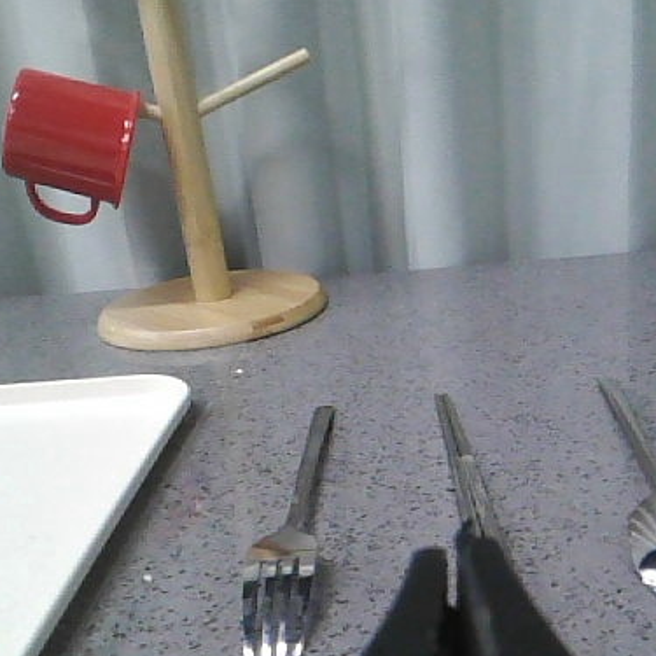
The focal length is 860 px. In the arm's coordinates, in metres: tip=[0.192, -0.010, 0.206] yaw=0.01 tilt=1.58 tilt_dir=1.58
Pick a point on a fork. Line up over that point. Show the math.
Fork: pixel (286, 560)
Going straight down, the gripper lands: below the image
Offset right in the image ≈ -0.066 m
Offset up in the image ≈ 0.154 m
Image right, in the arm's axes = (cos(yaw), sin(yaw)) = (cos(0.01), sin(0.01)) = (1.000, 0.010)
Image up, in the arm's axes = (-sin(yaw), cos(yaw)) = (-0.010, 1.000)
Move = offset right × image right + offset up × image up = -0.066 × (1.000, 0.010) + 0.154 × (-0.010, 1.000) = (-0.068, 0.153) m
New position = tip + move = (0.192, -0.010) + (-0.068, 0.153) = (0.124, 0.143) m
Distance to move = √((-0.068)² + 0.153²) = 0.167 m
Lined up to begin with (within 0.02 m)? 0.167 ≥ 0.02, so no
